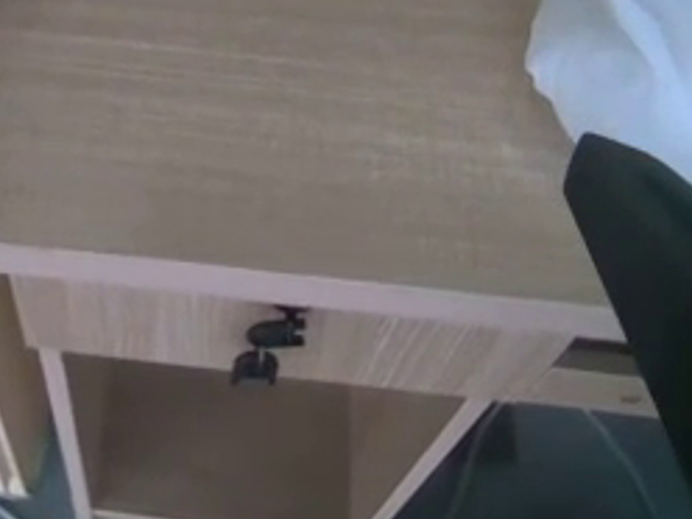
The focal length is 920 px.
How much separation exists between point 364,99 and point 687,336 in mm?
369

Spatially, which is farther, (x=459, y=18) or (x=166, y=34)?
(x=459, y=18)

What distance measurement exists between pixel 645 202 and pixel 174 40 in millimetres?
380

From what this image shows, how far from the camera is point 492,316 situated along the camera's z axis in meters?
0.437

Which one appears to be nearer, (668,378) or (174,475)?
(668,378)

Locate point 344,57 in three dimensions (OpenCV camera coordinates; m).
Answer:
(-0.001, -0.104, 0.485)

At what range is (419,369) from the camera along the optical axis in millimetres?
527

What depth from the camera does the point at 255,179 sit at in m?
0.434

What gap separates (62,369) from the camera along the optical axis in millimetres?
584

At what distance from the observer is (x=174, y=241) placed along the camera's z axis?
40.8 cm

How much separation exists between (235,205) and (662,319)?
317 mm

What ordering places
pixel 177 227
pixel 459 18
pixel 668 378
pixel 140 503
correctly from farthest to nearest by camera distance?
pixel 140 503, pixel 459 18, pixel 177 227, pixel 668 378

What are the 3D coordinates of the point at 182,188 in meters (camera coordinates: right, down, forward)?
(-0.075, -0.032, 0.424)

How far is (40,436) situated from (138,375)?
135 mm

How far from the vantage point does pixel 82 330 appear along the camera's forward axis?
1.605 feet

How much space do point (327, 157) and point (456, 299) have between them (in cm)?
8.8

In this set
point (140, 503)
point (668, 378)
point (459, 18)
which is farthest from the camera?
point (140, 503)

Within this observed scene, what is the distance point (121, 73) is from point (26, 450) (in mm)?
583

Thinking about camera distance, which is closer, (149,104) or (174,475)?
(149,104)

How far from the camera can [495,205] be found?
454mm

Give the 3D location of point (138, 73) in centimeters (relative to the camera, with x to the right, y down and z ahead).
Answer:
(-10.3, -9.3, 45.2)

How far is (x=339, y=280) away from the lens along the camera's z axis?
0.416 m

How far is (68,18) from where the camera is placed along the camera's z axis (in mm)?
464
